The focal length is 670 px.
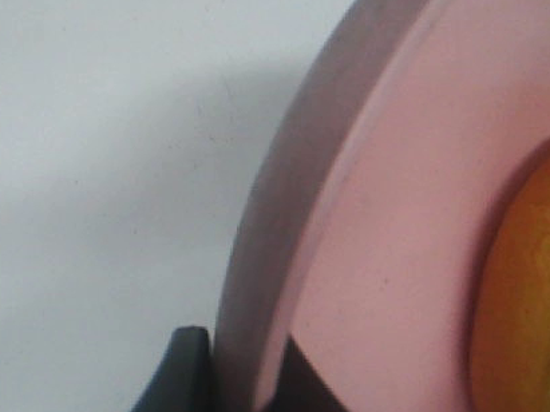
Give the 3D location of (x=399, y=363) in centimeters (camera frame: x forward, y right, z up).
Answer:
(15.3, 2.7, -3.5)

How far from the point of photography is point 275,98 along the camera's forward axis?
0.329m

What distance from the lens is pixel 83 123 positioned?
10.68 inches

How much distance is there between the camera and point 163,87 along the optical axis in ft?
0.952

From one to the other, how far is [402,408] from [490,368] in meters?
0.024

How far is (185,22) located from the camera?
0.288m

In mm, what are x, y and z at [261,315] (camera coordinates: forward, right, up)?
(99, -2, -16)

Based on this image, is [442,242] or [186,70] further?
[186,70]

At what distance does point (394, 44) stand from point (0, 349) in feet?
0.770

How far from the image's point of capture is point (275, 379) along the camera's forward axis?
0.094 metres

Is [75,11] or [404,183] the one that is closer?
[404,183]

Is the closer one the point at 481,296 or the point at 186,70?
the point at 481,296

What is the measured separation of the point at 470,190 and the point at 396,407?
5.1cm

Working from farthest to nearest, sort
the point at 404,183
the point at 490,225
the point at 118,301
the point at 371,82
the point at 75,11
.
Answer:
the point at 118,301
the point at 75,11
the point at 490,225
the point at 404,183
the point at 371,82

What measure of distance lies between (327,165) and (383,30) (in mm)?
22

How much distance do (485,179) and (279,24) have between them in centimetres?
18.8

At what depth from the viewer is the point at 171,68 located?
290 mm

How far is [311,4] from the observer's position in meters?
0.328

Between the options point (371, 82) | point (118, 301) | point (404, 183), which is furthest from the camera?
point (118, 301)

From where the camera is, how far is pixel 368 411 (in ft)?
0.482

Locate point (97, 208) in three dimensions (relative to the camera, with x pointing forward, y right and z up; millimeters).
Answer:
(284, -77, -1)

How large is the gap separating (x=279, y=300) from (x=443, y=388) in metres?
0.081

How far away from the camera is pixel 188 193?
312mm
